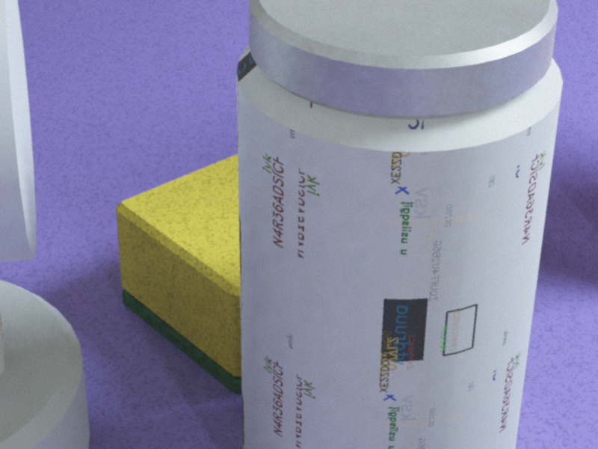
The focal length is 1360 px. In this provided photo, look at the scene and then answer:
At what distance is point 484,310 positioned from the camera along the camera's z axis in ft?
1.044

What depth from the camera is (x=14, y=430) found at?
1.149 ft

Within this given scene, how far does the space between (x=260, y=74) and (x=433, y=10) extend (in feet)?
0.136

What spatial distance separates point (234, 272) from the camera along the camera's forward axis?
0.401m

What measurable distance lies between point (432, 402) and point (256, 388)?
48 millimetres

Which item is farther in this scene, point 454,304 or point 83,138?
point 83,138

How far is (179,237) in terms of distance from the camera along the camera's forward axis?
16.39 inches

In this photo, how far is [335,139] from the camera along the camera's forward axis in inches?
11.46

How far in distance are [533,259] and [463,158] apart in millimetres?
47

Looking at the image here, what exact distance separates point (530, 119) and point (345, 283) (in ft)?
0.181

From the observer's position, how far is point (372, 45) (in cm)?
28.5

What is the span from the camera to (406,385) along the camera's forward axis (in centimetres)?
32.3

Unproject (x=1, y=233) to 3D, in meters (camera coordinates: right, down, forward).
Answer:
(-0.069, 0.002, 0.313)

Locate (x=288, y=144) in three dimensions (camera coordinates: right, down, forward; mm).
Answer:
(-2, -17, 299)

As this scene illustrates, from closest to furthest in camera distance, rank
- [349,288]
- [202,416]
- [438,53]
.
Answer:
1. [438,53]
2. [349,288]
3. [202,416]

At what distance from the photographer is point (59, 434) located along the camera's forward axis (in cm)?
36.1

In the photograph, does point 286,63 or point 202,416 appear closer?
point 286,63

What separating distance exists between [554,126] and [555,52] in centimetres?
31.6

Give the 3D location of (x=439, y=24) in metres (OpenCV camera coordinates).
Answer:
(0.030, -0.043, 0.294)

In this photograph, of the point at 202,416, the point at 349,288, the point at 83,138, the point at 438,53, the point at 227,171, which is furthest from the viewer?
the point at 83,138

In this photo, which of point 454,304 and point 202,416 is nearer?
point 454,304

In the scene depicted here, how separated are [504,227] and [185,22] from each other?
1.180 feet

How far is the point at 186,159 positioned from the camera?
535 millimetres
